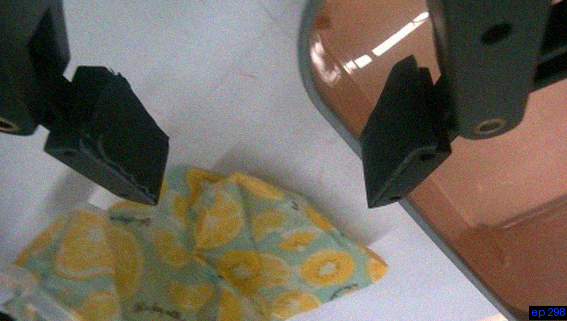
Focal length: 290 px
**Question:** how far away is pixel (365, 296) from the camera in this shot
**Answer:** Roughly 13.0 inches from the viewpoint.

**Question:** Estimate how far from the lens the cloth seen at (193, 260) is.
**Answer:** 8.4 inches or so.

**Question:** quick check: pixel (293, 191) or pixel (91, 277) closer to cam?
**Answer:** Pixel (91, 277) is nearer the lens.

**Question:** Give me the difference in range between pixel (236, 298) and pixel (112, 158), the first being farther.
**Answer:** Around 5.4 inches deeper.

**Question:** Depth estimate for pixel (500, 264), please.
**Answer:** That's 8.8 inches.

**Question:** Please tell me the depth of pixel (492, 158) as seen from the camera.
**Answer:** Somewhere near 8.7 inches.

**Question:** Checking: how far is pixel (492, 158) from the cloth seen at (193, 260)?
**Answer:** About 9.5 inches, straight-line.

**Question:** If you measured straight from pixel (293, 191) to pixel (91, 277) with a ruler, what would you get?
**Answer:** 6.2 inches or so.

